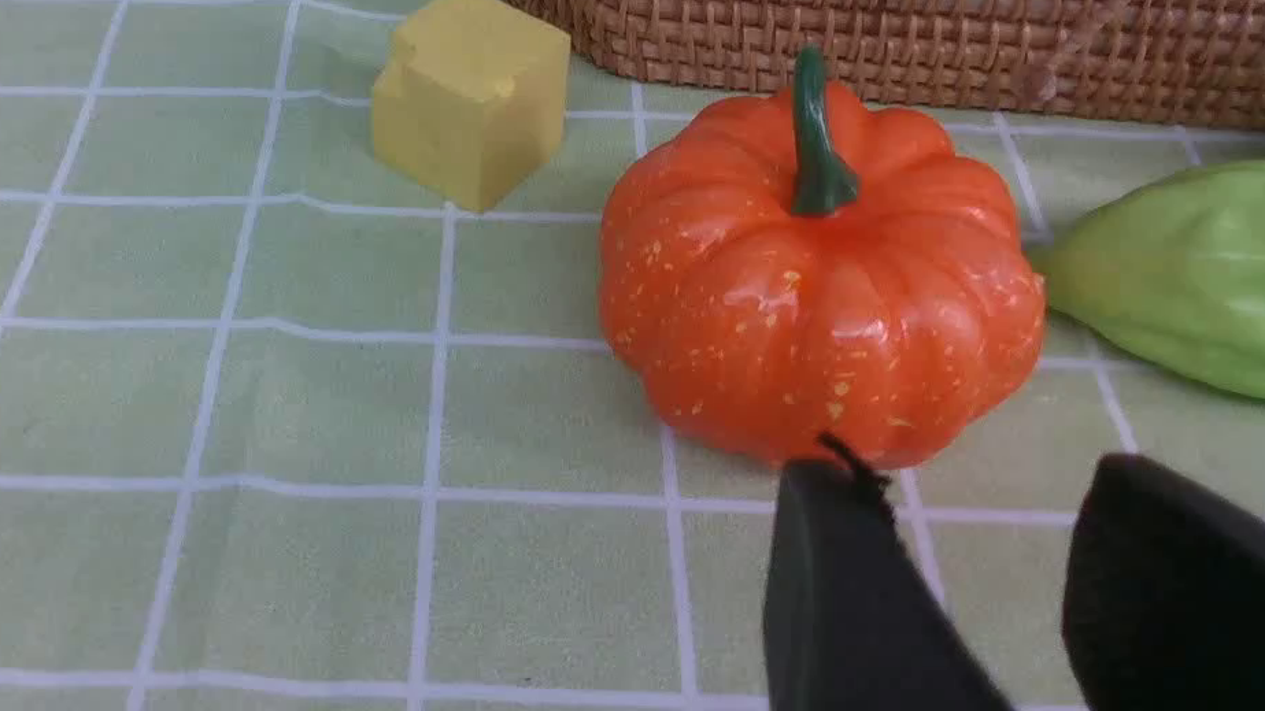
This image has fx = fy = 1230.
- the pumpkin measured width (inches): 3.2
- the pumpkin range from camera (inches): 8.7
